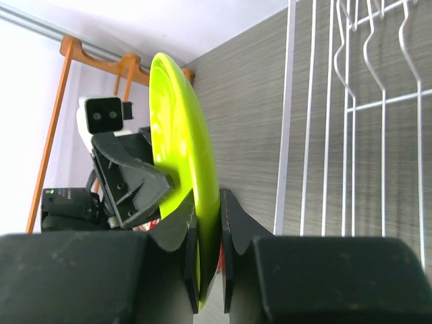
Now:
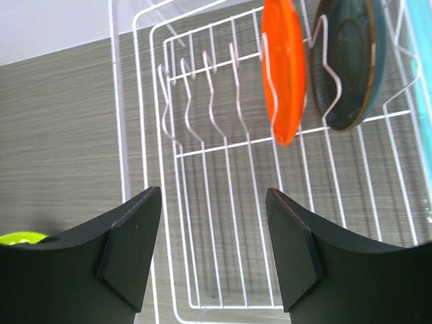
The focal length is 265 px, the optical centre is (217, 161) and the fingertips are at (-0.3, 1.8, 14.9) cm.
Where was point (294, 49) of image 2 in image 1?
out of view
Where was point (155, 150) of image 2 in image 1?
[322, 111]
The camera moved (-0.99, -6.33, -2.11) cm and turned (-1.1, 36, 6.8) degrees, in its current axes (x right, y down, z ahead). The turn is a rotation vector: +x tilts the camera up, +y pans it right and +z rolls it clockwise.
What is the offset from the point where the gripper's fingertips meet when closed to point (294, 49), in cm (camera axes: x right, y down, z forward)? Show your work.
In image 1: out of view, so can't triangulate
Depth by eye ~ 19.3 cm
Right of the camera = (x - centre x) * depth / focal length = (294 - 217) * 19.3 / 265 = 5.6 cm
Down from the camera = (y - centre y) * depth / focal length = (49 - 161) * 19.3 / 265 = -8.2 cm
From the fingertips = (right, down, depth) - fingertips = (5.6, -8.2, 19.3) - (-0.3, 1.8, 14.9) = (5.9, -10.0, 4.4) cm
Would the fingertips close on that exact spot? no
